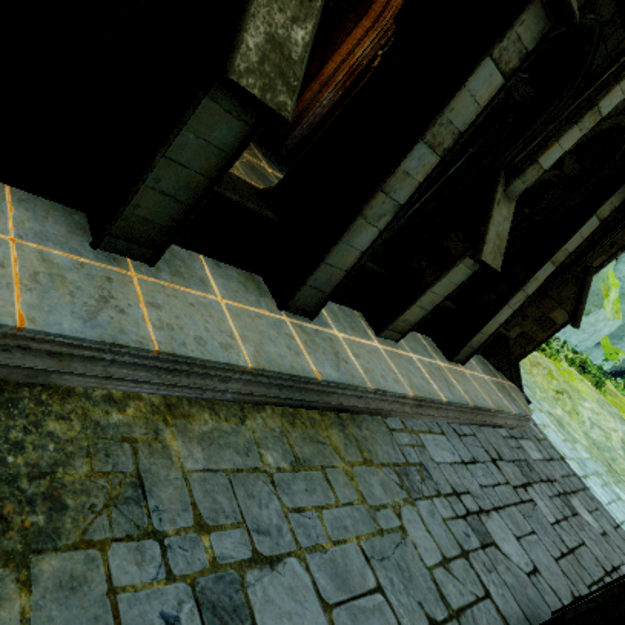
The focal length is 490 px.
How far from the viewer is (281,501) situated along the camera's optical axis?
437 centimetres

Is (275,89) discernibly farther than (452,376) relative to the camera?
No

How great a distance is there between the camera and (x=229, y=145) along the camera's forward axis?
4208 mm

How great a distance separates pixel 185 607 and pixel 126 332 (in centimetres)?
196

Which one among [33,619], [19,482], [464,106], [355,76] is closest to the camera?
[33,619]

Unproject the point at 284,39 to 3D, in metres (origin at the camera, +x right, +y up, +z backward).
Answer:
(-0.23, 2.23, -3.82)

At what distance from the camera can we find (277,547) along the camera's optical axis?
3.98m

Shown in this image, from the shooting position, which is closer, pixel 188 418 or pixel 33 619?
pixel 33 619

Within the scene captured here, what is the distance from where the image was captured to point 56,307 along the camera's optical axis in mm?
3518

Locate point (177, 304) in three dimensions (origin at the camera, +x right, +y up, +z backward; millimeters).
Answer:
(-1338, 85, -4703)

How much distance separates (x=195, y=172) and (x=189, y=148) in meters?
0.26

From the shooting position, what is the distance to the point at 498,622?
18.1 feet

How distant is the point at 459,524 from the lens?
21.0 ft

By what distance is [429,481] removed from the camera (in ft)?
21.7

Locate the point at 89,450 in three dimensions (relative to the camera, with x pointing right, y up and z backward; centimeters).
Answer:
(-152, -93, -329)

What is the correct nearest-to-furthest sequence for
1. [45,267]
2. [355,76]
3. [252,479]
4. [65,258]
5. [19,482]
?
[19,482] → [45,267] → [65,258] → [252,479] → [355,76]

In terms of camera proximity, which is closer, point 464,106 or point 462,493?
point 464,106

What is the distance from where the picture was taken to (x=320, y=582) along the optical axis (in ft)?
13.3

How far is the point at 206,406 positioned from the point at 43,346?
5.18 feet

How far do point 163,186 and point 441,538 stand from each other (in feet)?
15.8

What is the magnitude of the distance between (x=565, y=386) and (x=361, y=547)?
50.8ft

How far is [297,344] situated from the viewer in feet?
19.5

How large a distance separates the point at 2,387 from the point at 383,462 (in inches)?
170
